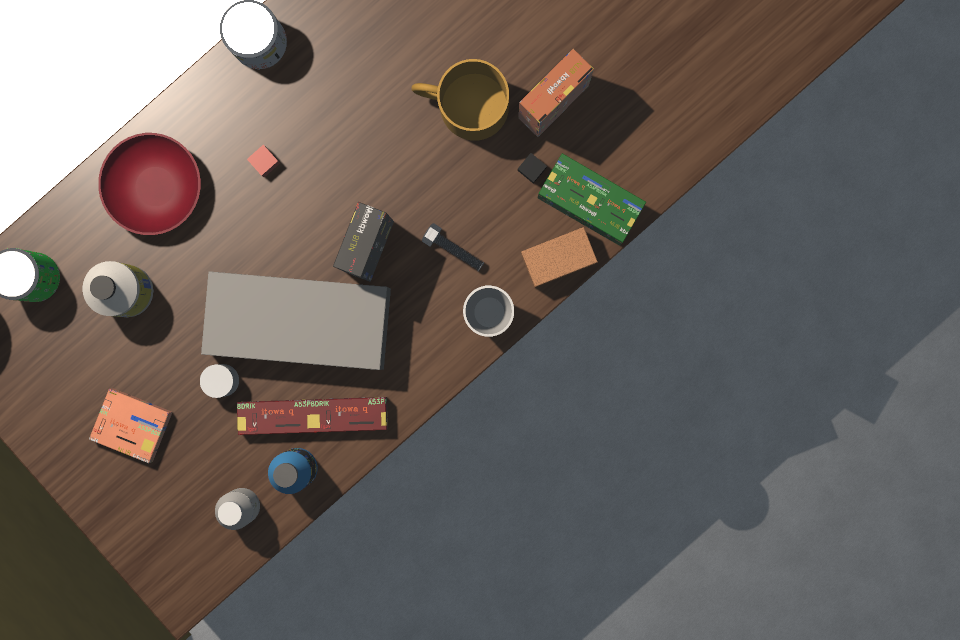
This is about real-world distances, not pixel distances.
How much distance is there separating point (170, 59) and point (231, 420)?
1057 millimetres

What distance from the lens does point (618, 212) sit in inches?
95.34

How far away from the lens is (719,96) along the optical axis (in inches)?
98.43

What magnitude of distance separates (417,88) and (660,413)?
3.603ft

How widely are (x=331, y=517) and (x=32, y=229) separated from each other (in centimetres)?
100.5

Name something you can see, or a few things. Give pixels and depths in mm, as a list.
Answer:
- box (296, 320): 2422 mm
- bowl (149, 183): 2504 mm

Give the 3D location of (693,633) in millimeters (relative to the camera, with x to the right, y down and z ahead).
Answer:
(376, 553, 3322)

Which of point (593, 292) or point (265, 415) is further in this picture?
point (593, 292)

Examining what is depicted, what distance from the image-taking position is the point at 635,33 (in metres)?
2.503

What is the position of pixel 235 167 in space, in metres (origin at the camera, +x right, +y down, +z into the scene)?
(-0.325, -0.203, 2.507)

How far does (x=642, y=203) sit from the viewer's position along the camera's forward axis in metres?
2.421

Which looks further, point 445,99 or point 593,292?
point 593,292

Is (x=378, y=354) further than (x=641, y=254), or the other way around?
(x=641, y=254)

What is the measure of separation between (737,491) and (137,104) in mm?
1265

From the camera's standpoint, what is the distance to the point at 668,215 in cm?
333.3

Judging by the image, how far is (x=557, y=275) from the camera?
2445 mm

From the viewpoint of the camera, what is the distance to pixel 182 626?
2.500 meters

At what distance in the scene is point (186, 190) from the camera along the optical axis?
8.195ft
